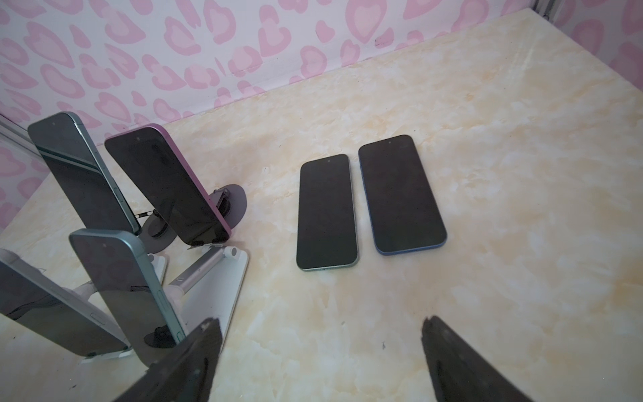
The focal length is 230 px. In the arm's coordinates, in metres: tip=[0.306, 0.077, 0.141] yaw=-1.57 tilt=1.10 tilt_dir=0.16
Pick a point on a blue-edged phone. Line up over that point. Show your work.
Blue-edged phone: pixel (407, 223)
Going straight down, the gripper lands at: (362, 351)
Offset right in the image ≈ 0.061 m
Offset up in the image ≈ 0.106 m
Image right, in the arm's axes = (cos(yaw), sin(yaw)) = (cos(-1.57), sin(-1.57)) = (0.001, -1.000)
Image up, in the arm's axes = (-sin(yaw), cos(yaw)) = (1.000, 0.001)
Move = offset right × image right + offset up × image up = 0.061 × (0.001, -1.000) + 0.106 × (1.000, 0.001) = (0.106, -0.061) m
Target = tip + move = (0.306, 0.077) + (0.106, -0.061) = (0.412, 0.016) m
Length of the move = √(0.106² + (-0.061)²) = 0.122 m
Already lined up (within 0.02 m)? 0.122 ≥ 0.02, so no
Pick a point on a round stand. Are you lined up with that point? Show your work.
Round stand: pixel (235, 212)
Going straight down, the gripper lands at: (362, 351)
Offset right in the image ≈ -0.164 m
Offset up in the image ≈ 0.164 m
Image right, in the arm's axes = (cos(yaw), sin(yaw)) = (cos(-1.57), sin(-1.57)) = (0.001, -1.000)
Image up, in the arm's axes = (-sin(yaw), cos(yaw)) = (1.000, 0.001)
Move = offset right × image right + offset up × image up = -0.164 × (0.001, -1.000) + 0.164 × (1.000, 0.001) = (0.164, 0.164) m
Target = tip + move = (0.306, 0.077) + (0.164, 0.164) = (0.470, 0.241) m
Length of the move = √(0.164² + 0.164²) = 0.232 m
Lined up (within 0.02 m)? 0.232 ≥ 0.02, so no
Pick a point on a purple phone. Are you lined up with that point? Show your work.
Purple phone: pixel (144, 149)
Going straight down, the gripper lands at: (362, 351)
Offset right in the image ≈ -0.179 m
Offset up in the image ≈ 0.158 m
Image right, in the arm's axes = (cos(yaw), sin(yaw)) = (cos(-1.57), sin(-1.57)) = (0.001, -1.000)
Image up, in the arm's axes = (-sin(yaw), cos(yaw)) = (1.000, 0.001)
Move = offset right × image right + offset up × image up = -0.179 × (0.001, -1.000) + 0.158 × (1.000, 0.001) = (0.158, 0.179) m
Target = tip + move = (0.306, 0.077) + (0.158, 0.179) = (0.464, 0.256) m
Length of the move = √(0.158² + 0.179²) = 0.239 m
Lined up (within 0.02 m)? 0.239 ≥ 0.02, so no
